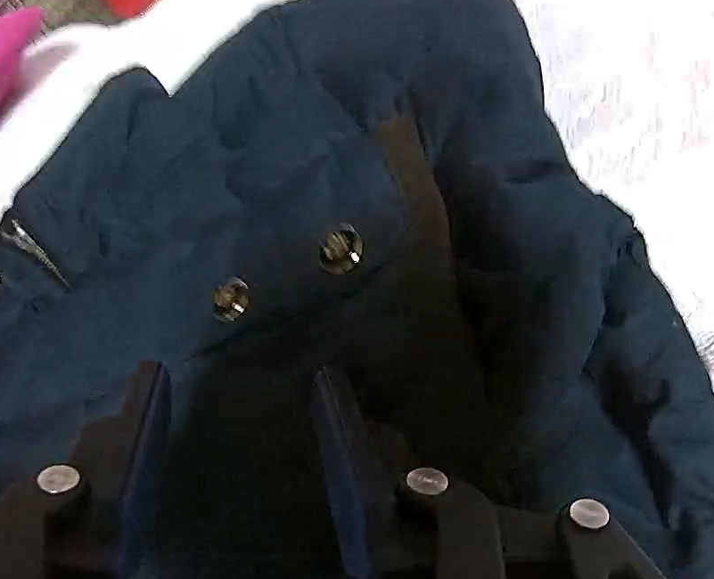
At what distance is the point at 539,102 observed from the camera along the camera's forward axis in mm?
144

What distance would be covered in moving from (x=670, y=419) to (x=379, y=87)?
0.445 feet

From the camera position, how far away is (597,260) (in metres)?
0.12

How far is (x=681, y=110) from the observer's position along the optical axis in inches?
6.24

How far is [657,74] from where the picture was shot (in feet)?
0.55

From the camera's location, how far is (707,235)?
14.1 centimetres

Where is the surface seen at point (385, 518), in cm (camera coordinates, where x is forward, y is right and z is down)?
(7.9, 0.6, 3.5)

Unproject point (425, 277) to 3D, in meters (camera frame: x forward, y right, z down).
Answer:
(0.145, 0.018, -0.003)

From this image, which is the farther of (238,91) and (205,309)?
(238,91)

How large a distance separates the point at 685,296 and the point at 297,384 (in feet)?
0.38

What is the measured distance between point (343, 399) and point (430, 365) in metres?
0.04

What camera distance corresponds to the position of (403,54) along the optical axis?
0.17m

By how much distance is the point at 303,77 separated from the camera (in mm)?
220

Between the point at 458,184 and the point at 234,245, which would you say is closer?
the point at 458,184

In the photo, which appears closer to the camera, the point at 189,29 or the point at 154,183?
the point at 154,183

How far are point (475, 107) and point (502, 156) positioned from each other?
2.1 cm

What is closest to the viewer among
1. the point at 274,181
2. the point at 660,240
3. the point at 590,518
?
the point at 590,518

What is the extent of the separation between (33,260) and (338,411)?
0.27m

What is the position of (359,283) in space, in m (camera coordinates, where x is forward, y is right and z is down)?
(0.153, 0.001, -0.002)

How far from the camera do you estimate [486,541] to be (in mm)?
72

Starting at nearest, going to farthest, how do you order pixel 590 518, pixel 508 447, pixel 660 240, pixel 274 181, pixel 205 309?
pixel 590 518 → pixel 508 447 → pixel 660 240 → pixel 205 309 → pixel 274 181

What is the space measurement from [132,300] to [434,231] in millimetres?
115

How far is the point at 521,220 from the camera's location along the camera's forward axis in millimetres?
130
